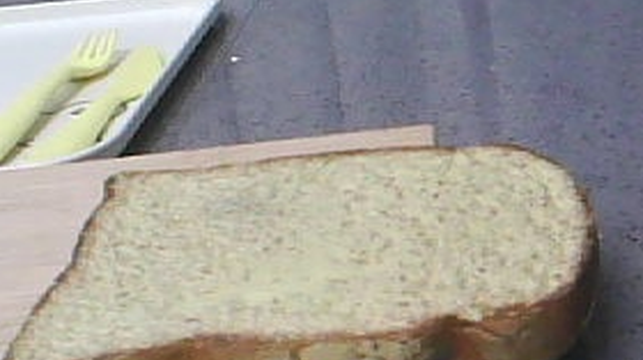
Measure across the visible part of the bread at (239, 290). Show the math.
Physical size ≈ 13.9 cm
Edge pixels: (30, 314), (596, 250)
Size in pixels = √((596 - 30)² + (314 - 250)²) = 570 px
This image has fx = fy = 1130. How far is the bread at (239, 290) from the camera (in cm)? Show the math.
Depth = focal length × physical size / size in pixels = 1130 × 13.9 / 570 = 27.6 cm
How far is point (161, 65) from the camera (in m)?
0.564
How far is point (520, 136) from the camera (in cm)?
43.6
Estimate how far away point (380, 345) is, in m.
0.248
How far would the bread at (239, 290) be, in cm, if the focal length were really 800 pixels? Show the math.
Depth = focal length × physical size / size in pixels = 800 × 13.9 / 570 = 19.5 cm
